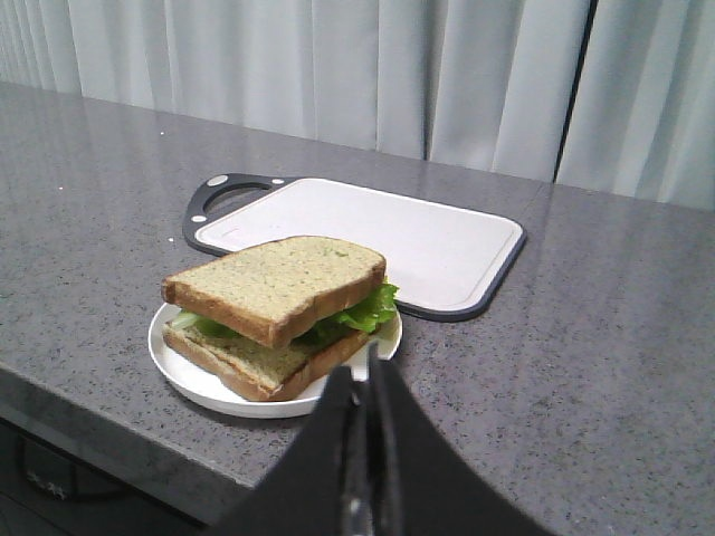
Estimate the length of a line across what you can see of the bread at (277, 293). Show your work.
Real span ≈ 13.3 cm
Opposite edges: (205, 315), (384, 263)
Apparent span = √((384 − 205)² + (315 − 263)²) = 186 px
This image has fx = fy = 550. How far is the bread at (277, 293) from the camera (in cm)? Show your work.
Distance = focal length × real span / apparent span = 550 × 13.3 / 186 = 39.3 cm
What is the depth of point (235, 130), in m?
0.978
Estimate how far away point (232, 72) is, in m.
0.970
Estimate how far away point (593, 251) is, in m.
0.590
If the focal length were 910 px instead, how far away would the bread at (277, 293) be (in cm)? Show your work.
Distance = focal length × real span / apparent span = 910 × 13.3 / 186 = 65.1 cm
